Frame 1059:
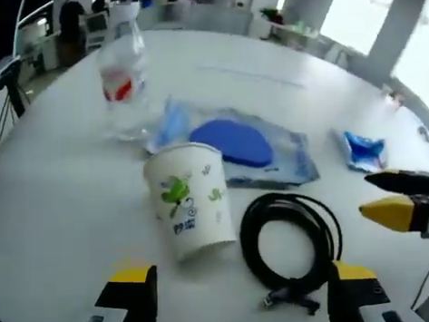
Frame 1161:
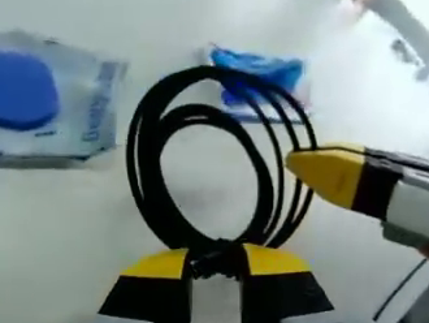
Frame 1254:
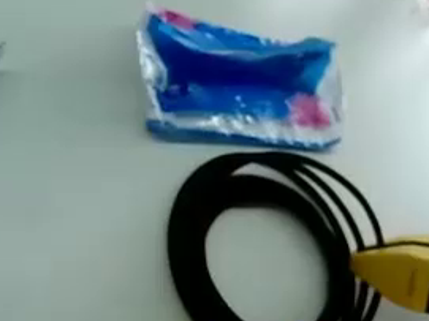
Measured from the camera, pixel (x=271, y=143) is 199 mm away.
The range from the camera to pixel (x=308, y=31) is 318 mm.
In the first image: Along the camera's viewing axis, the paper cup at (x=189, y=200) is 134 mm out.
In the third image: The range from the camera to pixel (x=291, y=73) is 218 mm.
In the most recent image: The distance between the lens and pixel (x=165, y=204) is 156 mm.
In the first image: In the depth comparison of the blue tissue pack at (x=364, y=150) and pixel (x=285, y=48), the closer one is the blue tissue pack at (x=364, y=150).
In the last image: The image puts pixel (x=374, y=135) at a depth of 254 mm.
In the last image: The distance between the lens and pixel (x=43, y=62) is 180 mm.
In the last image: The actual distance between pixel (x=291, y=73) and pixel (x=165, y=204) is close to 126 mm.
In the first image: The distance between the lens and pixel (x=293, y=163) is 237 mm.
